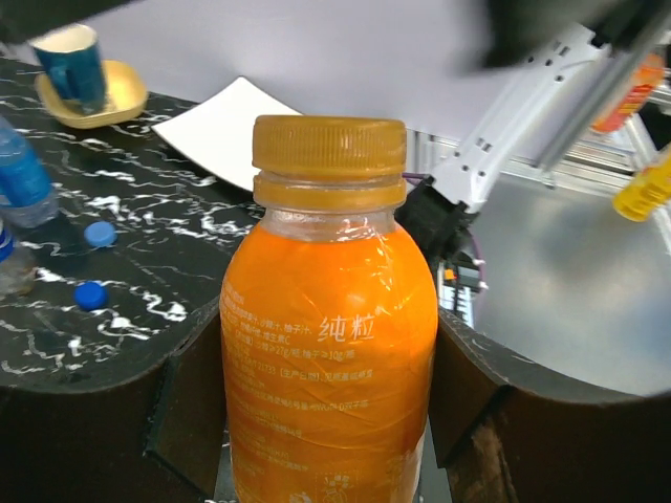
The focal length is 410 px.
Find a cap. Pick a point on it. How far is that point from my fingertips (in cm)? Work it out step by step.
Where the fingertips would meet: pixel (331, 308), depth ≈ 14.9 cm
Cap: pixel (89, 293), depth ≈ 46.6 cm
Ahead = object depth − fingertip depth = 46.6 − 14.9 = 31.7 cm
Right of the fingertips ≈ -28.3 cm
Down from the fingertips ≈ 2.5 cm
Straight-line distance = √(ahead² + right² + down²) = √(31.7² + (-28.3)² + 2.5²) = 42.6 cm
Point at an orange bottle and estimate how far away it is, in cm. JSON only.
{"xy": [646, 79], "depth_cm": 79.1}
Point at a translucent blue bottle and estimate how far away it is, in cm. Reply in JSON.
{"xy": [17, 264], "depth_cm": 43.7}
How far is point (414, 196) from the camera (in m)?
0.475
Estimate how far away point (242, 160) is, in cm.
62.8
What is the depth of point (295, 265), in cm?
9.5
